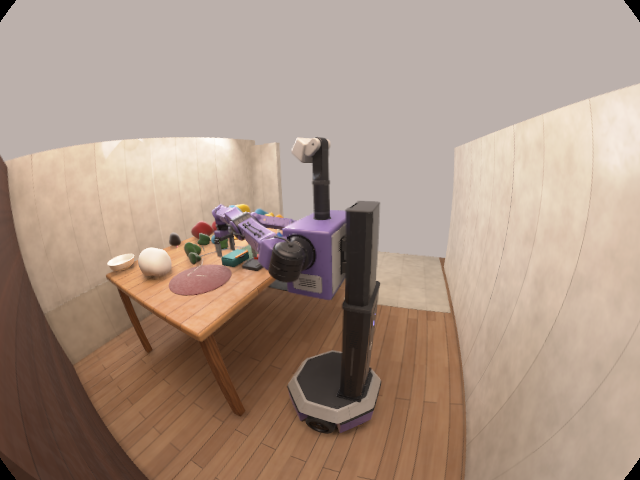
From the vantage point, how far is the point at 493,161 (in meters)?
1.158

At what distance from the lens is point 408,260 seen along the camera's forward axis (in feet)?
10.445

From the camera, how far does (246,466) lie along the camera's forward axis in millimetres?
747

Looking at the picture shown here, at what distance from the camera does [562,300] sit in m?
0.435

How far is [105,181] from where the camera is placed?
141.7 centimetres

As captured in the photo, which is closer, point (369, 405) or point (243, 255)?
point (369, 405)

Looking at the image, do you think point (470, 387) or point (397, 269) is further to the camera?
point (397, 269)

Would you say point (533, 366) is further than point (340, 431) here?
No

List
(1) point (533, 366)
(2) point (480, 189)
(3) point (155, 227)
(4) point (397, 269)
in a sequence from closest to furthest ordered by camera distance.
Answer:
(1) point (533, 366)
(2) point (480, 189)
(3) point (155, 227)
(4) point (397, 269)

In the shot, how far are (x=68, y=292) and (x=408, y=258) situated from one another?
13.295 ft

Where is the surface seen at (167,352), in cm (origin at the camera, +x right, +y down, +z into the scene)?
(-127.1, 93.7, 149.7)

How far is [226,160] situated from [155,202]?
4.045 ft

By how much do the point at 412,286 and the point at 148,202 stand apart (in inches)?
118.20

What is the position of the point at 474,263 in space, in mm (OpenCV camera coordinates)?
(1201, 183, 1535)

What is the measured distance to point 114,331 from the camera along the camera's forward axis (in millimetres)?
1522

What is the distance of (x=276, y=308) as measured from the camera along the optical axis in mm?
2209

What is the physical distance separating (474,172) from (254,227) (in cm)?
182.7

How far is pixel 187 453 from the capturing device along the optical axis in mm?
742

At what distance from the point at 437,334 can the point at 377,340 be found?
1.752ft

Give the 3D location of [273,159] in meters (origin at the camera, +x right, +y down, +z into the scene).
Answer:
(-0.685, -1.186, 3.254)

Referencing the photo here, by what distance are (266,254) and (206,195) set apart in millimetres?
2450

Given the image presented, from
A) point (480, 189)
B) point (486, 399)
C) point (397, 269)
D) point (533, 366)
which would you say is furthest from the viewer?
point (397, 269)

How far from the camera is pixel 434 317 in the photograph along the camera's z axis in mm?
1920
